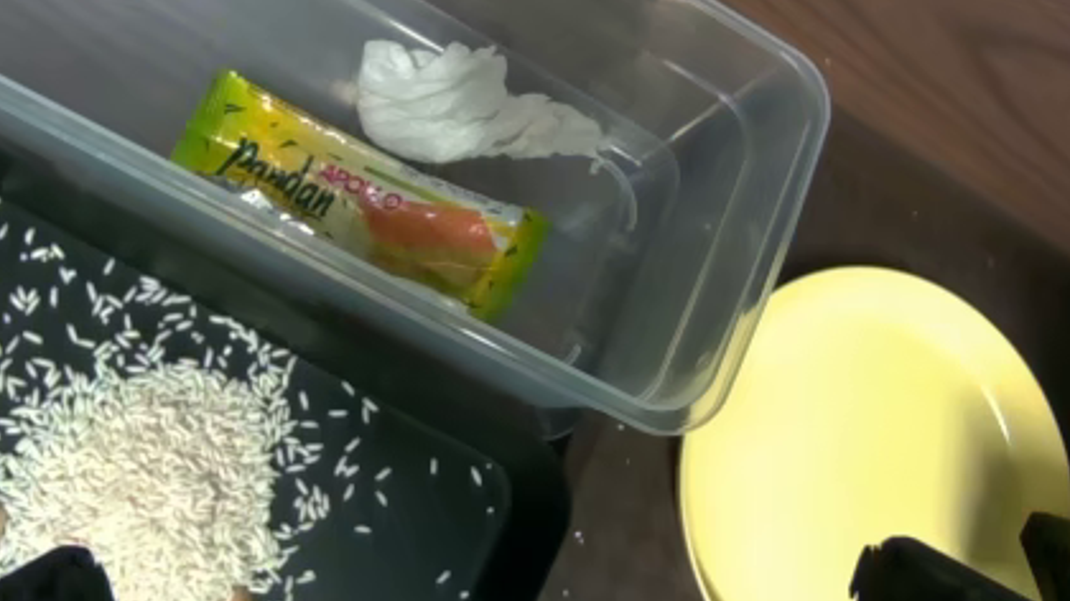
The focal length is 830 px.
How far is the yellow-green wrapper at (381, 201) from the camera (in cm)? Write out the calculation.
True size ≈ 13.3 cm
Edges: (200, 111), (526, 273)
Size in the image = √((526 - 200)² + (273 - 111)²) = 364 px
Distance = focal length · true size / size in the image = 830 · 13.3 / 364 = 30.3 cm
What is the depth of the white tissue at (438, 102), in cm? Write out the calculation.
True size ≈ 8.4 cm
Edges: (357, 100), (571, 107)
Size in the image = √((571 - 357)² + (107 - 100)²) = 214 px
Distance = focal length · true size / size in the image = 830 · 8.4 / 214 = 32.6 cm
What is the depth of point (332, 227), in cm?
30.9
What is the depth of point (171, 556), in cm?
28.2
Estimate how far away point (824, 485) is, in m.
0.346
